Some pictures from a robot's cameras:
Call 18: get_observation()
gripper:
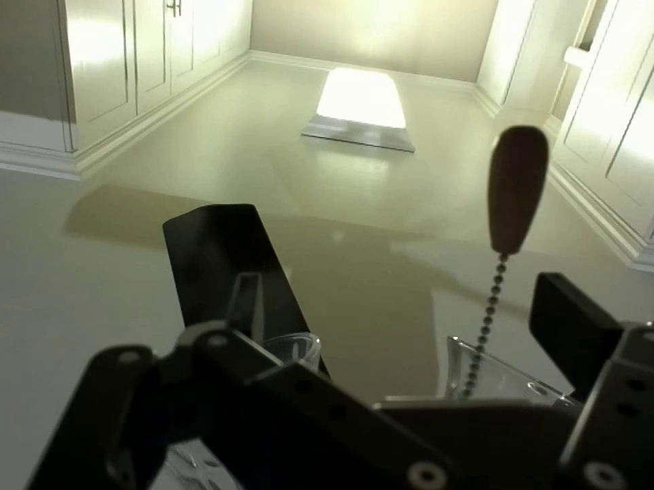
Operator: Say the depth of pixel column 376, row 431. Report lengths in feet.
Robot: About 0.3 feet.
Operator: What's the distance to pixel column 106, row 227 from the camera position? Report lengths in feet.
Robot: About 4.3 feet.
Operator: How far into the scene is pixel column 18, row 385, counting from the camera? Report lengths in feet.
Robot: About 2.6 feet.
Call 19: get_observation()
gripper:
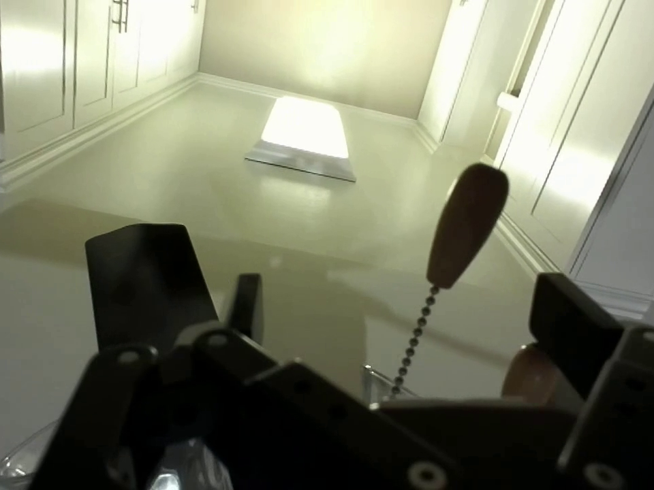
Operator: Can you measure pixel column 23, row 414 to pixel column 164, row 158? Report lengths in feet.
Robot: About 4.8 feet.
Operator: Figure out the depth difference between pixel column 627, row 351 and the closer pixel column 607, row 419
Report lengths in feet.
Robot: About 0.1 feet.
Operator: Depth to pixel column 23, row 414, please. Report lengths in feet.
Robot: About 2.5 feet.
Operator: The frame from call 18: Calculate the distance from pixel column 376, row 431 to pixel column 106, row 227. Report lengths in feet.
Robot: About 4.5 feet.
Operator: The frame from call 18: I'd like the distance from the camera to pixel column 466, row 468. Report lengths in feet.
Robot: About 0.3 feet.
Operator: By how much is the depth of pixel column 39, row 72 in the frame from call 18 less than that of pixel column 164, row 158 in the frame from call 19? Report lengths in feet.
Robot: 2.1 feet.
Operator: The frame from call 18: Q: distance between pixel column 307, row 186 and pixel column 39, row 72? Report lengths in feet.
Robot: About 3.0 feet.
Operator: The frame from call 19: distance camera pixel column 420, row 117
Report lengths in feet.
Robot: About 13.2 feet.
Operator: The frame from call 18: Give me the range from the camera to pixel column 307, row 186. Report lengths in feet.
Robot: About 5.9 feet.
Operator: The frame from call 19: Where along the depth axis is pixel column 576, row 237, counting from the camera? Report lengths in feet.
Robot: About 5.4 feet.
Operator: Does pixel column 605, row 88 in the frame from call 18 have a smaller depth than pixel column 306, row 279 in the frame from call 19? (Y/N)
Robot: N.
